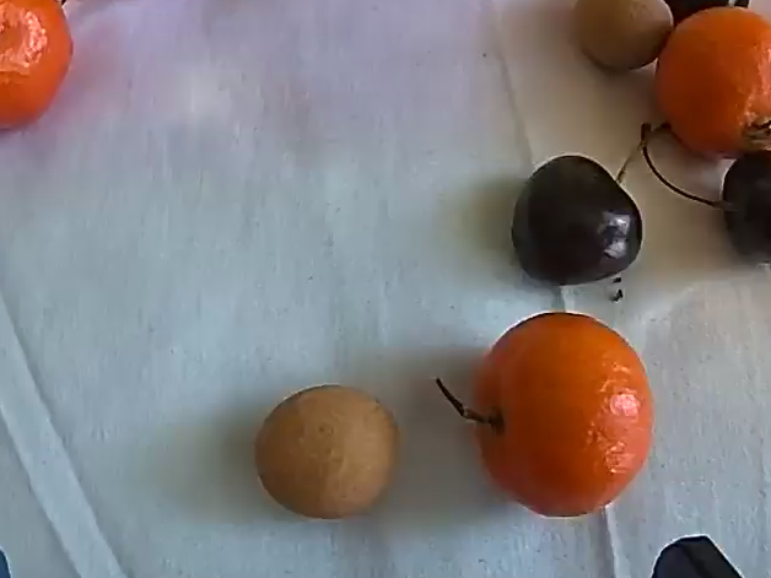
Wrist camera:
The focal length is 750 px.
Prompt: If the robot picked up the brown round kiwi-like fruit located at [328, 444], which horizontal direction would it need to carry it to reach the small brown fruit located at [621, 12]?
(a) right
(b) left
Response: (a)

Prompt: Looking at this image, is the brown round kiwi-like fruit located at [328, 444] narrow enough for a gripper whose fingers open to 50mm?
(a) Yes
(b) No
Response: (a)

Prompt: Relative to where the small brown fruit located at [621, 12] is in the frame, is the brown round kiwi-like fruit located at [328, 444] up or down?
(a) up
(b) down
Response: (b)

